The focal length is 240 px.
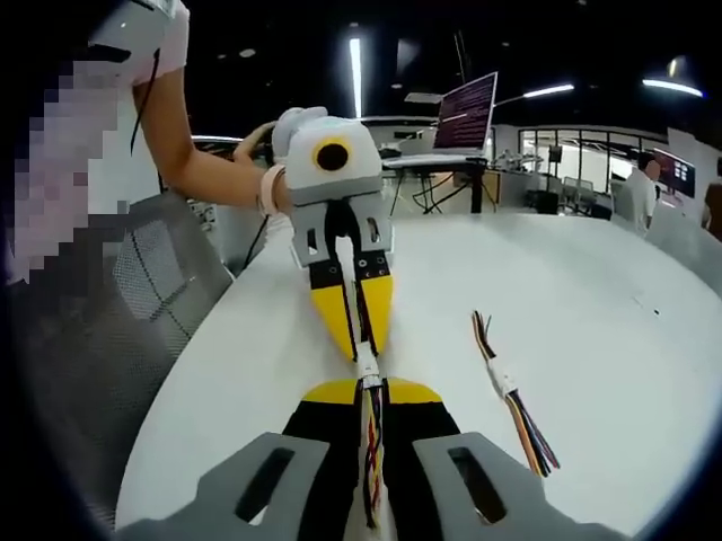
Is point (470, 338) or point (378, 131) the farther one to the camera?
point (378, 131)

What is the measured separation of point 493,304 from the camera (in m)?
0.228

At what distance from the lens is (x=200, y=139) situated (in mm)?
3417

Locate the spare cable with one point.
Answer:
(508, 389)

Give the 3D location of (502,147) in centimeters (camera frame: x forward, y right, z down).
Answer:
(452.4, 322.3, -308.3)

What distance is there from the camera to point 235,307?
0.255m

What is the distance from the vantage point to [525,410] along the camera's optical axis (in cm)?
11.0

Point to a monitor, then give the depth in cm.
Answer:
[465,112], 52.2 cm

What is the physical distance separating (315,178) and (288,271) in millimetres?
199

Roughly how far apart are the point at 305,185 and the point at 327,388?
0.477 feet

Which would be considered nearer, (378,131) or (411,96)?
(411,96)

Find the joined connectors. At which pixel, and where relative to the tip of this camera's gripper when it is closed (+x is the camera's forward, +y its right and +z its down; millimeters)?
(366,369), offset (2, -13, 0)

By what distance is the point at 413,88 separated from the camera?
3664 mm

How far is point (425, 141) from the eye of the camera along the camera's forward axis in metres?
5.094

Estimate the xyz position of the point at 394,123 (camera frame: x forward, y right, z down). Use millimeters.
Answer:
(5032, 611, -3731)

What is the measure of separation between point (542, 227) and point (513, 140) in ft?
19.404

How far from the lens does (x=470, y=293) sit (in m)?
0.251

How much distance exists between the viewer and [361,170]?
172 mm

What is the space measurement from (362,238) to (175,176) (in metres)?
0.299

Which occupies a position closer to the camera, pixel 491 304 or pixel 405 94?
pixel 491 304
